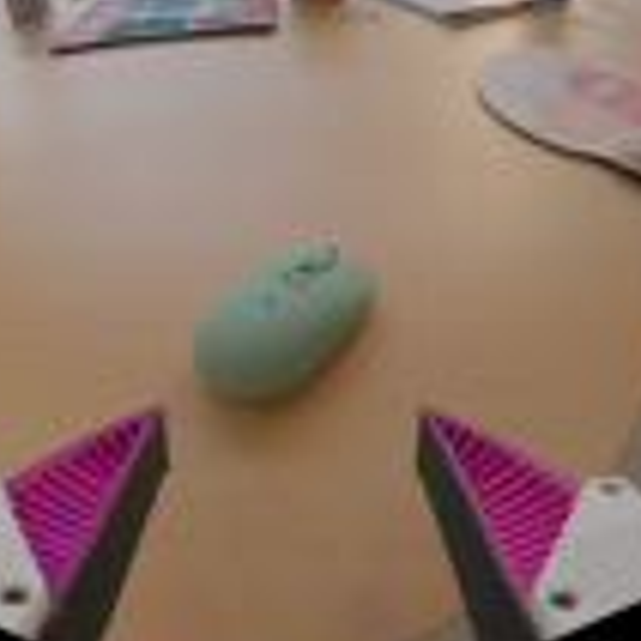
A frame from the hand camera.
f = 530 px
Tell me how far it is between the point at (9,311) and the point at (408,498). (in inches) 9.4
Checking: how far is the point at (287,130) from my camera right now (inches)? 15.3
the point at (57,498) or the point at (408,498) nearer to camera point at (57,498)
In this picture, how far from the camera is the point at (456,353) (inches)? 10.2
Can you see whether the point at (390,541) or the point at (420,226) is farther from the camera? point at (420,226)
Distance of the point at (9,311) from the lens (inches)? 10.8
